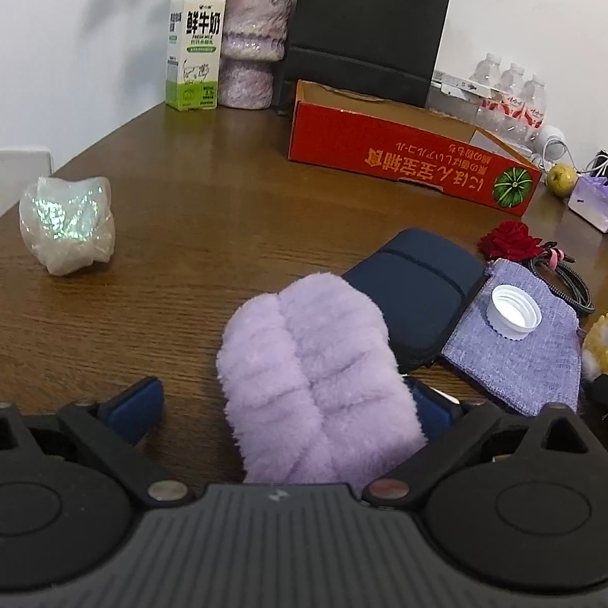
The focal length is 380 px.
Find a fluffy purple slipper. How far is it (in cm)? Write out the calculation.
Position in the image: (317, 380)
Opposite edges: (228, 423), (396, 360)
Apparent size = √((396 - 228)² + (423 - 360)²) = 179 px
Actual size ≈ 5.5 cm
Distance = focal length · actual size / apparent size = 380 · 5.5 / 179 = 11.7 cm
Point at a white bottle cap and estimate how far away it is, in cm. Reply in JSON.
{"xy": [513, 308], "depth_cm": 21.9}
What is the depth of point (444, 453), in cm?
7.0
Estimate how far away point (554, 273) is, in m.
0.316
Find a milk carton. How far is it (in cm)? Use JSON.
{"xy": [194, 46], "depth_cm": 50.5}
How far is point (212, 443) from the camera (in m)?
0.145
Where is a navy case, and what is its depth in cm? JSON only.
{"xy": [418, 299], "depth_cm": 19.7}
